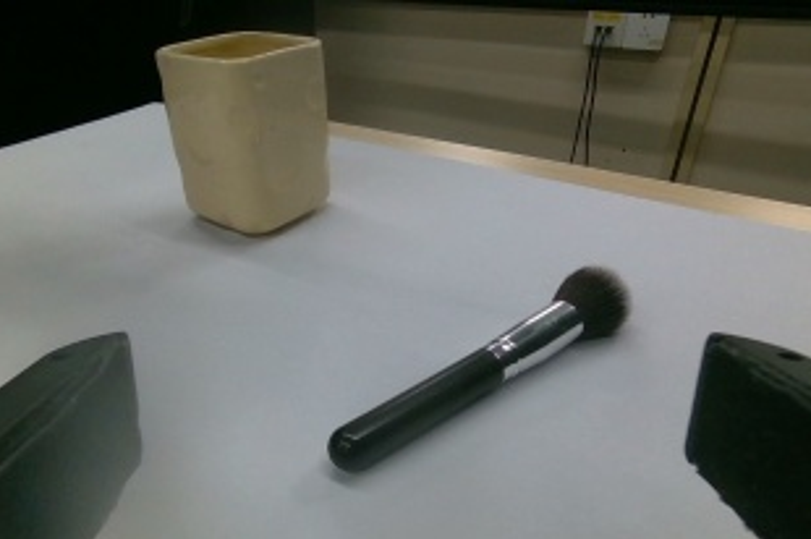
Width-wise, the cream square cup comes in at 10 centimetres.
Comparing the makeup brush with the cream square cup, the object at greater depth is the cream square cup.
